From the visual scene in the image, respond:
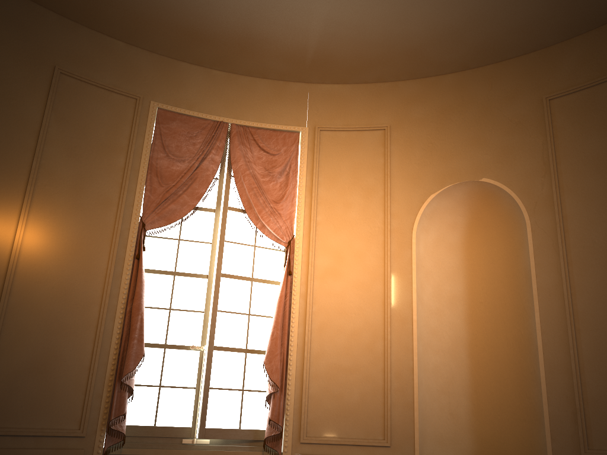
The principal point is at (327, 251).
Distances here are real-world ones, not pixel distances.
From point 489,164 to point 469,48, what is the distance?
3.41ft

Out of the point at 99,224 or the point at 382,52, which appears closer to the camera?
the point at 99,224

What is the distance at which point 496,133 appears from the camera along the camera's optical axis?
4535mm

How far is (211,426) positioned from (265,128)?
2.67 meters

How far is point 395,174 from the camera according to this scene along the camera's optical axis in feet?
15.5

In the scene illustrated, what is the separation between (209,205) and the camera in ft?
15.7

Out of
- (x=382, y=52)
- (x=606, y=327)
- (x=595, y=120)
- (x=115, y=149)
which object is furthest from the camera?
(x=382, y=52)

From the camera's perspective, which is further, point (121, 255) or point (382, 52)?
point (382, 52)

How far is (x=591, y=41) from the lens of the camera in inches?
169

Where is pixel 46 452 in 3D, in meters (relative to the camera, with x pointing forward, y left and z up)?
(3.55, 1.90, -1.36)

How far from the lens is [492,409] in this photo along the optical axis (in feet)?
14.1

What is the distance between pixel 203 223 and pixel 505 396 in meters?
2.97

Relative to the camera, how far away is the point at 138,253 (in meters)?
4.20

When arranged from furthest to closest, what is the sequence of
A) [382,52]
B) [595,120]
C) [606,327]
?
[382,52], [595,120], [606,327]

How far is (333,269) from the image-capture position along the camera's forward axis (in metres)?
4.52

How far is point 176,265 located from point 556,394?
317cm

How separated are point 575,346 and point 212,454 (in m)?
2.85

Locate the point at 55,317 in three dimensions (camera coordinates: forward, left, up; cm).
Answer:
(382, 198, -48)

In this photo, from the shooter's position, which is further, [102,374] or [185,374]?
[185,374]

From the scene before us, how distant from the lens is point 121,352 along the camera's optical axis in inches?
154

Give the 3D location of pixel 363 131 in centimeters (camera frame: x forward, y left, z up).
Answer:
(492, -33, 112)

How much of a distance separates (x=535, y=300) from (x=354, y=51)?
2.62 meters

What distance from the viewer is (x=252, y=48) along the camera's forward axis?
15.3 ft
